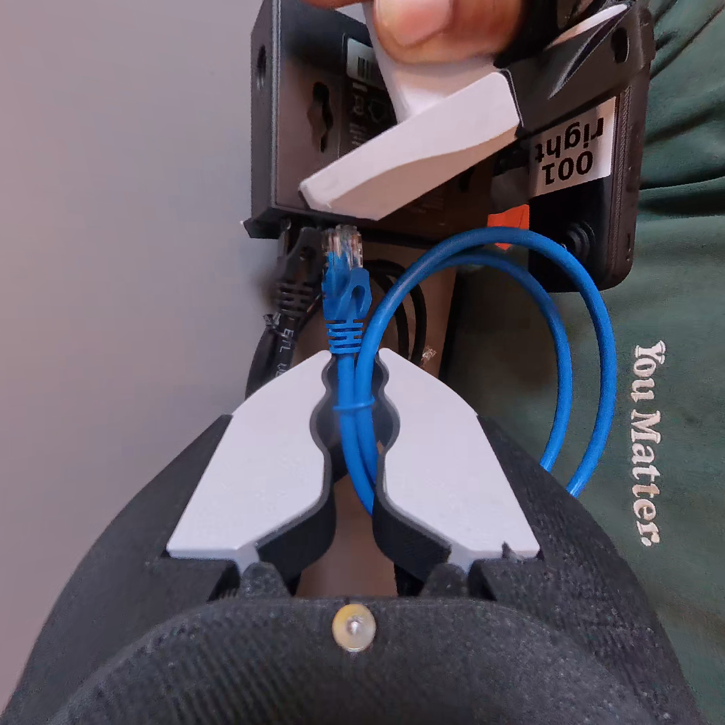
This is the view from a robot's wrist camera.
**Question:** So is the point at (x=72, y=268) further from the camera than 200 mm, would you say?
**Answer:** no

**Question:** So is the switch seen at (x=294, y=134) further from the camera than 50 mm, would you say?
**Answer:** yes

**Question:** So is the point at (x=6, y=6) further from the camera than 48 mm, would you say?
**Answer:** yes

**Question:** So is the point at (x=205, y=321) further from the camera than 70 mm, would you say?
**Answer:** yes

